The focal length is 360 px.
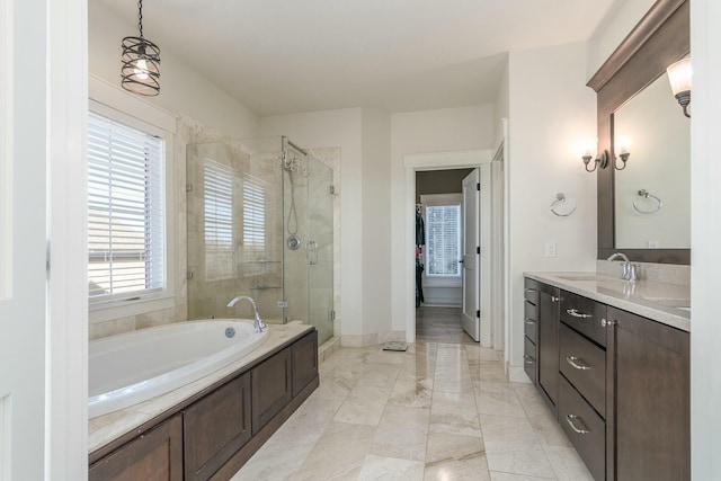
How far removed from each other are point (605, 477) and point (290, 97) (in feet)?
12.2

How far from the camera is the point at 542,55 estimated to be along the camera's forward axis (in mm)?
2779

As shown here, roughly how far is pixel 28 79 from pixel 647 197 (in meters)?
2.74

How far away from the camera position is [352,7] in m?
2.28

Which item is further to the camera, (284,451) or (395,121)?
(395,121)

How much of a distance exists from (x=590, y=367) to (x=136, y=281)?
2769 millimetres

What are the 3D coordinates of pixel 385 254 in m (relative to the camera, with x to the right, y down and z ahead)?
(0.29, 0.16, 4.11)

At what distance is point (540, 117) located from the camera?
110 inches

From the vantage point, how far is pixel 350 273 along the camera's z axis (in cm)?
390

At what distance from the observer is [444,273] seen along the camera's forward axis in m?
6.75

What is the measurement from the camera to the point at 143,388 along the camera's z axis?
1.42m

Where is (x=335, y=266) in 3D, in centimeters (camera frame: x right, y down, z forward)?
(-28, 29, 396)

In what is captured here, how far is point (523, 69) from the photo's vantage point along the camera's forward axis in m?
2.82

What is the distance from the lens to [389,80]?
10.9 feet

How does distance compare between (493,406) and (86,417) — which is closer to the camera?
(86,417)

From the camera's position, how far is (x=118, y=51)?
2.33 meters

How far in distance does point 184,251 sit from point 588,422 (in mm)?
2894

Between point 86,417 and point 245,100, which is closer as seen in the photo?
point 86,417

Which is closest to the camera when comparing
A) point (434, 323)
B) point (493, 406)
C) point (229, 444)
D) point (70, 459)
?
point (70, 459)

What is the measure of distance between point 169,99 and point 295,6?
1.26 m

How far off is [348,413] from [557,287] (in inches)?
60.2

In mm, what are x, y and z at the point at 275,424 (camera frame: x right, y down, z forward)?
(-506, 1092, 2113)

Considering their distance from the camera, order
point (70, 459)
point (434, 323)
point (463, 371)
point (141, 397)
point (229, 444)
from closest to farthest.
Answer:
1. point (70, 459)
2. point (141, 397)
3. point (229, 444)
4. point (463, 371)
5. point (434, 323)
